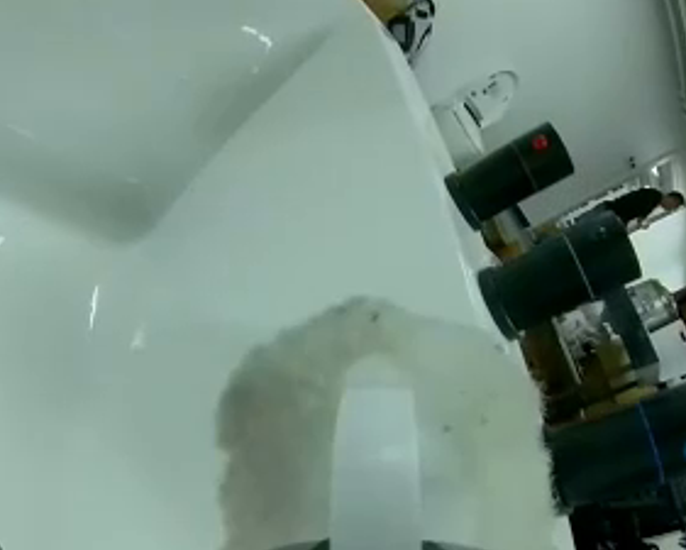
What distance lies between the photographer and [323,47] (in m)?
0.527

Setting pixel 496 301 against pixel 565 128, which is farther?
pixel 565 128

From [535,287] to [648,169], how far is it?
4.722 metres

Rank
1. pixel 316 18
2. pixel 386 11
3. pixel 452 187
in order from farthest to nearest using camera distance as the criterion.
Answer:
pixel 386 11
pixel 316 18
pixel 452 187

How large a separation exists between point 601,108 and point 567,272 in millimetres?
3921

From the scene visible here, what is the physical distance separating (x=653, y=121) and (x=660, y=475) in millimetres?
4415

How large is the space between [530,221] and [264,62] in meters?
4.253

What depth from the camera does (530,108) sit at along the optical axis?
302.5 centimetres

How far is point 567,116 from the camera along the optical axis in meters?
3.043

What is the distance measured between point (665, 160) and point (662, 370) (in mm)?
2994

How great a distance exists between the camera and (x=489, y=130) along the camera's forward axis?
3.223 metres

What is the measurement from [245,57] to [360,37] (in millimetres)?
173

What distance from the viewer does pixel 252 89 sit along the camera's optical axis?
0.545m

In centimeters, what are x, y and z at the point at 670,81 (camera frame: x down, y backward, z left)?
(-197.2, -261.6, -292.2)

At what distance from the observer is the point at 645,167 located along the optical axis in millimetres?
3366

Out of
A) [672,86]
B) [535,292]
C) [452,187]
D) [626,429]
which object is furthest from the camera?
[672,86]

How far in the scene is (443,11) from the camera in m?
2.456

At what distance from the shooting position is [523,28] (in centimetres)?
249.9

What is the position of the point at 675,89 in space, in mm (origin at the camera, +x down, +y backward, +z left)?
(-1942, -2656, -3026)

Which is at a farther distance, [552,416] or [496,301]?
[552,416]

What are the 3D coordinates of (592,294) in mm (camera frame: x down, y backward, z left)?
(6, -171, -130)

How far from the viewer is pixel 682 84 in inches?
101.52

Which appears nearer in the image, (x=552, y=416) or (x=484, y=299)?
(x=484, y=299)
